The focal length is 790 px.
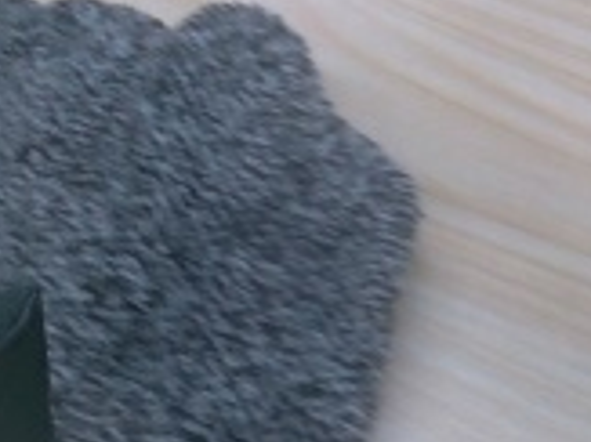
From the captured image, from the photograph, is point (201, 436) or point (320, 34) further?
point (320, 34)

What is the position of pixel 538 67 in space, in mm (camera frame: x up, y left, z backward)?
(34, -54, -180)

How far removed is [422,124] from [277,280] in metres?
0.059

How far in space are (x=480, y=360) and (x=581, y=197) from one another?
0.141ft

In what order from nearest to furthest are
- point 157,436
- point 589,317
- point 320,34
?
point 157,436, point 589,317, point 320,34

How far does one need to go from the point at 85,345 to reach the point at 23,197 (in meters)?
0.030

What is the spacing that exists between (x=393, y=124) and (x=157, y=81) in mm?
53

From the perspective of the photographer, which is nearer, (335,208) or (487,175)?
(335,208)

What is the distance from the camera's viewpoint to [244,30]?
0.500ft

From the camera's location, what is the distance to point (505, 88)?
0.579 feet

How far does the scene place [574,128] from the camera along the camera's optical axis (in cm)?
17.0

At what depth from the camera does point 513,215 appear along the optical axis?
6.20 inches

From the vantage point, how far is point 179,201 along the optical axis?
134mm

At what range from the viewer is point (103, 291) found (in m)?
0.128

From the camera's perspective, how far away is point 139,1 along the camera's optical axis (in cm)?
19.7

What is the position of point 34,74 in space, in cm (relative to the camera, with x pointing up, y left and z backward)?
(2.8, 5.1, -15.4)

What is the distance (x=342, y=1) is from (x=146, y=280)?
3.82 inches

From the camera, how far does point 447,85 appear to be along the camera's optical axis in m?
0.178

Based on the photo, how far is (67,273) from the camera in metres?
0.128

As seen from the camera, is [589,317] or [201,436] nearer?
[201,436]

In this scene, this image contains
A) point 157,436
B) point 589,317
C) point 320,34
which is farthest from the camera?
point 320,34

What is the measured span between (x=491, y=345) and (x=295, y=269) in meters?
0.039

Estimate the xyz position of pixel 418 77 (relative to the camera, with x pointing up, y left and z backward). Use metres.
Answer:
(0.032, -0.027, -0.179)
